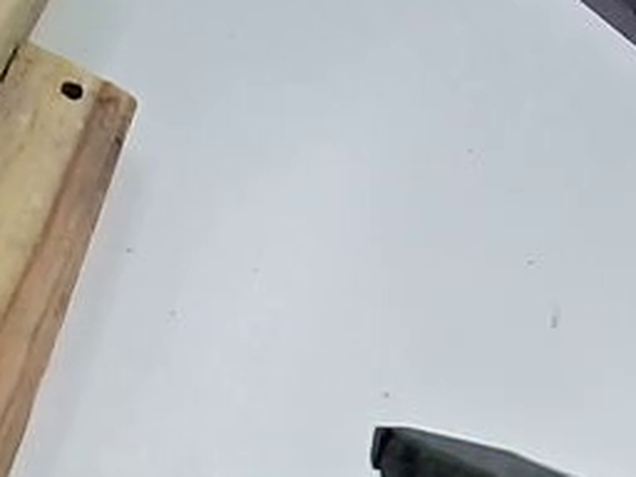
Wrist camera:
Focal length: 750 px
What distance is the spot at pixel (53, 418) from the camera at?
133 millimeters
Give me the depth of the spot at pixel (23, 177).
136 millimeters
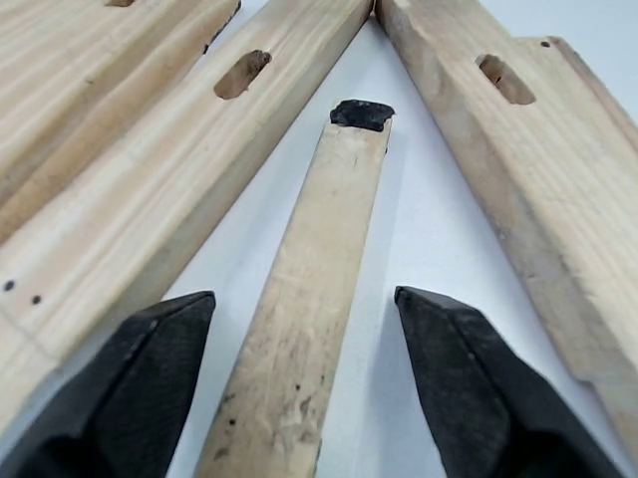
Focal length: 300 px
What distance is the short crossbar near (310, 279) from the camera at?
94 millimeters
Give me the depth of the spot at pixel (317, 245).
100 millimeters
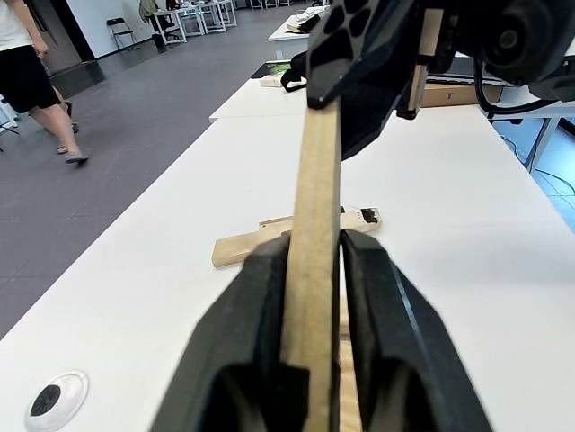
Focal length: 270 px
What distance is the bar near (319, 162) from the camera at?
95 millimeters
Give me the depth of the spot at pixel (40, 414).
263 millimeters
